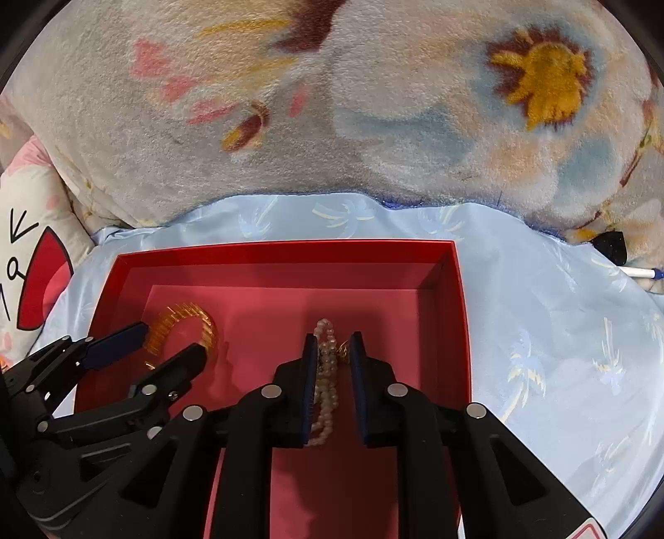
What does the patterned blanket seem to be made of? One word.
Fleece
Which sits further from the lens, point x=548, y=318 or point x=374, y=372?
point x=548, y=318
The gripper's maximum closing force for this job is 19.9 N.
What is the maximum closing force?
The maximum closing force is 19.9 N.
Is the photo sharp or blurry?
Mostly sharp
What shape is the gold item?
The gold item is round, like a ring.
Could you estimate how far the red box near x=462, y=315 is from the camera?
~3.8 in
